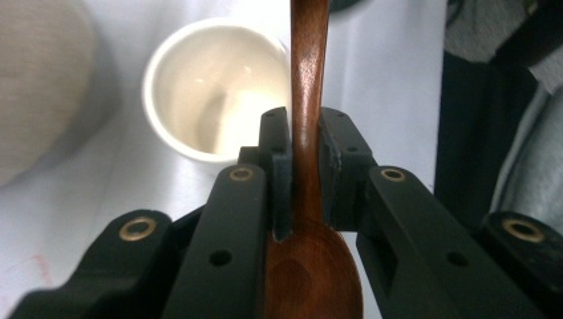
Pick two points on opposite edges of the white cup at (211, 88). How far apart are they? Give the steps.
True size ≈ 6.2 cm
Edge pixels: (164, 142), (262, 32)
Size in the image = sqrt((262 - 164)^2 + (142 - 32)^2) = 147 px
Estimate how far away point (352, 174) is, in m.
0.083
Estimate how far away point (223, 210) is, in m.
0.066
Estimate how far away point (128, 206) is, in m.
0.172
